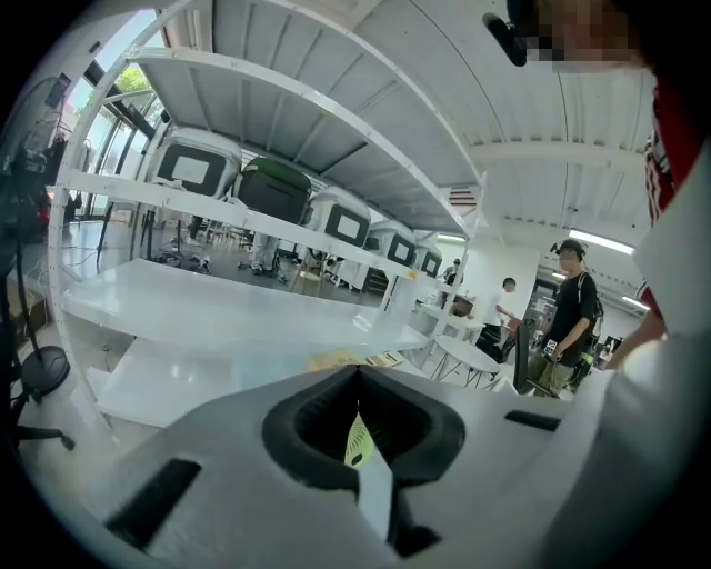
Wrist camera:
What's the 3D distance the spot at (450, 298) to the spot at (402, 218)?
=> roughly 77 cm
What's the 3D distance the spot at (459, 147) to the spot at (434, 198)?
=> roughly 46 cm
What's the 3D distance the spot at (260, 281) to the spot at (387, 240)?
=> roughly 213 cm
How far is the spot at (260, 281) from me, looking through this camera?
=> roughly 230 cm
